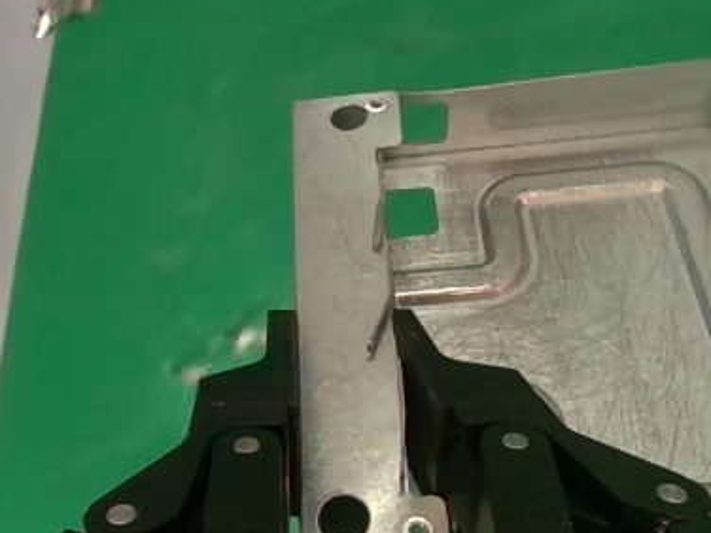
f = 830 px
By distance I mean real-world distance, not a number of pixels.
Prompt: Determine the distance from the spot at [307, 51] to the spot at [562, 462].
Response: The distance from the spot at [307, 51] to the spot at [562, 462] is 24.9 cm.

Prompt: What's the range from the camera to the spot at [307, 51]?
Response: The spot at [307, 51] is at a depth of 33.6 cm.

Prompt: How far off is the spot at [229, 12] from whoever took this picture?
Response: From where the picture was taken, the spot at [229, 12] is about 35.9 cm away.

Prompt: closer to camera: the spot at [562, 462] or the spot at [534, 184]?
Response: Between the spot at [534, 184] and the spot at [562, 462], the nearer to the camera turns out to be the spot at [562, 462].

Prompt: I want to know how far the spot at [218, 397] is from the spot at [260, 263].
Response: The segment joining the spot at [218, 397] and the spot at [260, 263] has a length of 16.9 cm.

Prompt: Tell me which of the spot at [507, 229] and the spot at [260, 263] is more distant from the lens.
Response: Comparing how far the spot at [507, 229] and the spot at [260, 263] are from the camera, the farther is the spot at [260, 263].

